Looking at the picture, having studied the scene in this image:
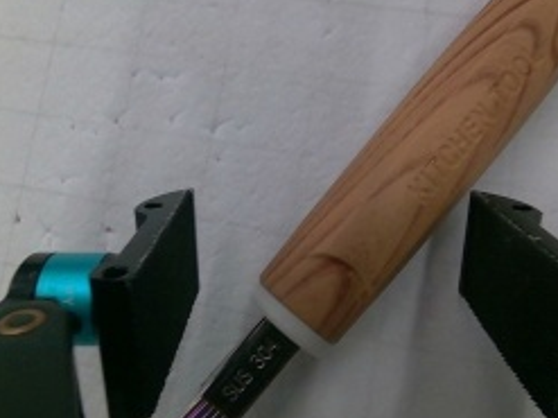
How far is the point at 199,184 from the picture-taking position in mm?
121

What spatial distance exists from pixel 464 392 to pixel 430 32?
0.084m

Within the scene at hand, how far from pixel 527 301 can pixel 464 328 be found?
0.123 feet

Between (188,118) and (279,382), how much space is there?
2.65 inches

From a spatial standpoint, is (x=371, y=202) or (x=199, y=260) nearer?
(x=371, y=202)

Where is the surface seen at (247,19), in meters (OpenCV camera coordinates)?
(-0.008, -0.048, 0.123)

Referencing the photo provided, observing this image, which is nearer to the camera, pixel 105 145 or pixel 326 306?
pixel 326 306

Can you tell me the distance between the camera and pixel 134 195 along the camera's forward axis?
123 mm

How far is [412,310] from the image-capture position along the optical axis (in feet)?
0.365

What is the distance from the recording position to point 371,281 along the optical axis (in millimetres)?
94

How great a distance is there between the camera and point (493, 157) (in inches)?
3.88

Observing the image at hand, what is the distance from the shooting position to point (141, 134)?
12.4cm

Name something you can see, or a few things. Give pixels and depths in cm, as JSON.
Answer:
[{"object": "wooden-handled whisk", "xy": [437, 145], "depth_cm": 9.4}]

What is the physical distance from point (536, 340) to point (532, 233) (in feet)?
0.052

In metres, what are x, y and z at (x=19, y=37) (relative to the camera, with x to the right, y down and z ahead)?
(-0.070, -0.046, 0.132)

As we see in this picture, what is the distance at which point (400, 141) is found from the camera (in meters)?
0.096

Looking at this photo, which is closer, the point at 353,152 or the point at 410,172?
the point at 410,172

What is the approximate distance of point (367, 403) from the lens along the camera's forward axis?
0.362 feet
